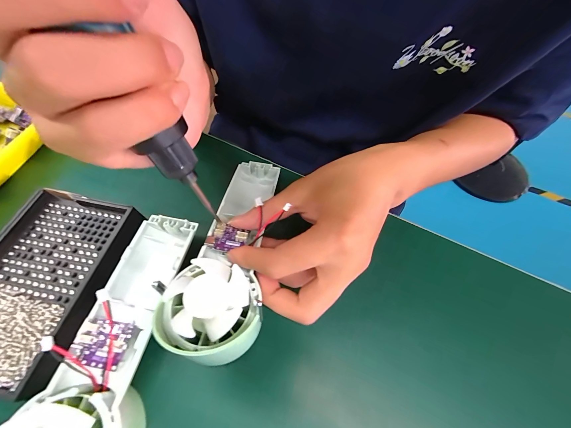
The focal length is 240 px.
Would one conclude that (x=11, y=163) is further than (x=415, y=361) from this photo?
No

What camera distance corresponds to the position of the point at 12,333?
0.520ft

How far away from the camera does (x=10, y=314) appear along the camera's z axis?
0.544 ft

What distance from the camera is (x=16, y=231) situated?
0.650 ft

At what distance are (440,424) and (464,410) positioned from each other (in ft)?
0.14

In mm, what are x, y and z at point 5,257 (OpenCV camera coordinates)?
(-220, 34, 191)

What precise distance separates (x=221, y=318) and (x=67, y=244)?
0.16m

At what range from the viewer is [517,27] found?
190mm

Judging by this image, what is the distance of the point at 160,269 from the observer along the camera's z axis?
189mm

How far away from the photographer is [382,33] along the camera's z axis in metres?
0.22

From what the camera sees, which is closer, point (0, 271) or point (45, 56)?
point (45, 56)

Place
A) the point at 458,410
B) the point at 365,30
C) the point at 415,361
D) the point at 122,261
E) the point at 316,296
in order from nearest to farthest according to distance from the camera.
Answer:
the point at 316,296
the point at 122,261
the point at 365,30
the point at 458,410
the point at 415,361

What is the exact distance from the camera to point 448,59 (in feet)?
0.76

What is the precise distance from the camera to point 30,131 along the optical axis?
246mm

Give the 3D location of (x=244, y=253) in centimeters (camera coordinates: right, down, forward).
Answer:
(-2.8, 2.7, 16.6)

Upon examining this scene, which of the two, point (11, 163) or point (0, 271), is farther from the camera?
point (11, 163)

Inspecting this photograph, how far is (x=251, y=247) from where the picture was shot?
0.17 metres

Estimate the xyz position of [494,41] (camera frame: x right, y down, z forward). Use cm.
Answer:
(17.6, -14.5, 20.4)

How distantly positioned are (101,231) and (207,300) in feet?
0.43

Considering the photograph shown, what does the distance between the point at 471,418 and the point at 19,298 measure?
532mm

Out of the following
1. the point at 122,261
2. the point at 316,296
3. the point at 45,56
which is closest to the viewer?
the point at 45,56

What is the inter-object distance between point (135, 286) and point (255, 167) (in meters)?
0.14

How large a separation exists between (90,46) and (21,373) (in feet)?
0.63
